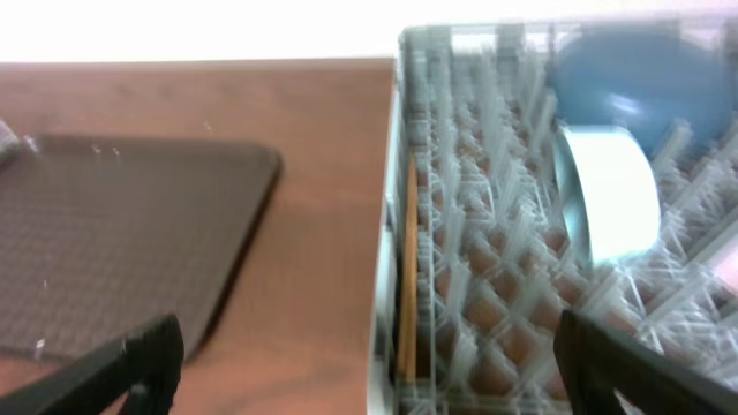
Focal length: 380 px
The lateral offset of the brown serving tray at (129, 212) from the gripper fingertips is 282 mm to the left.
